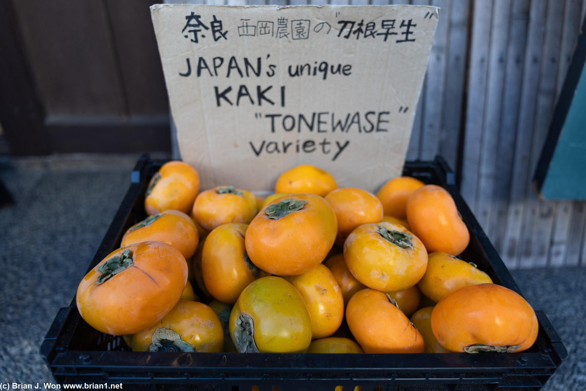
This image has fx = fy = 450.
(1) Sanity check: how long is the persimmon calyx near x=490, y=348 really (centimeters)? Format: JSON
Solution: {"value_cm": 3.8}
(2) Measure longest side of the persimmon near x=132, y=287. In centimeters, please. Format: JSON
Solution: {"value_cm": 8.0}
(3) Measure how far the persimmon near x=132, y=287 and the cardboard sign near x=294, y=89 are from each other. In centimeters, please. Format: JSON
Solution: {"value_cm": 26.6}
